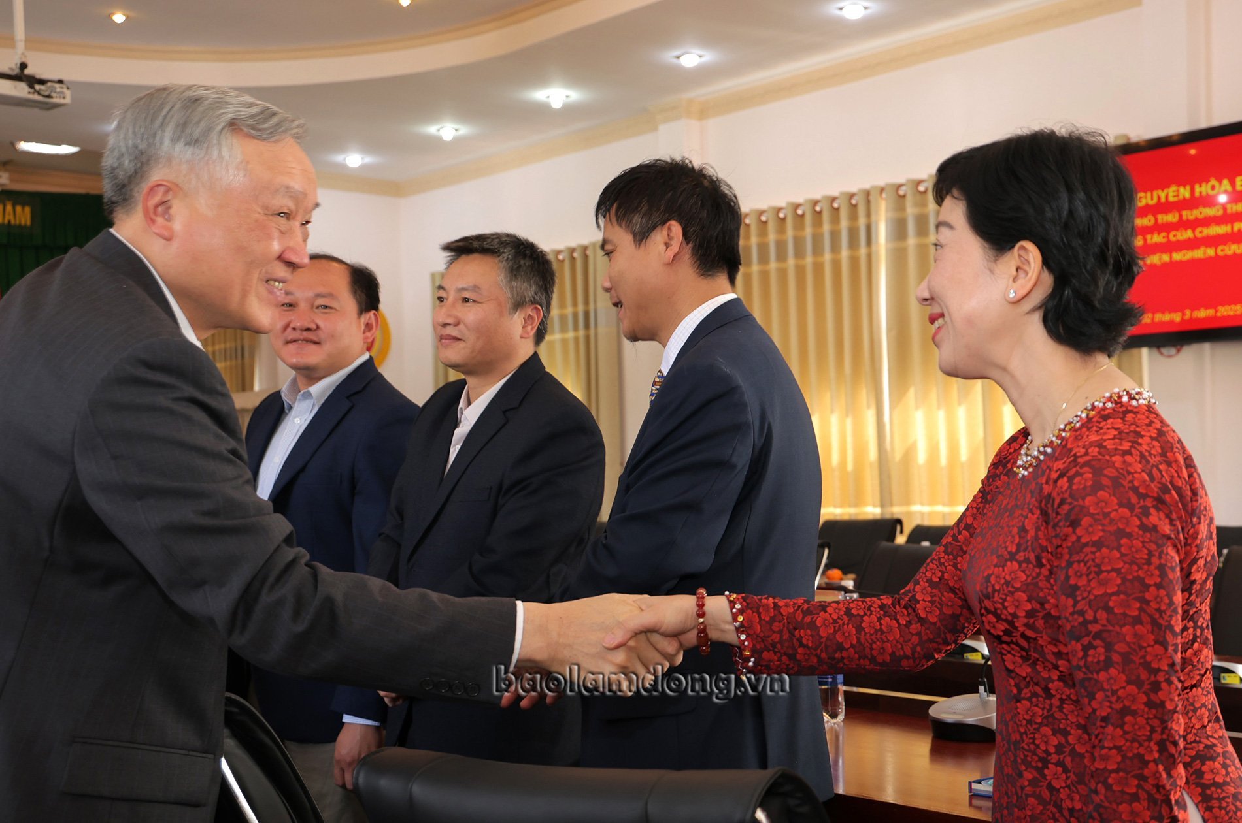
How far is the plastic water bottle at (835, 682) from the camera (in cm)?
224.2
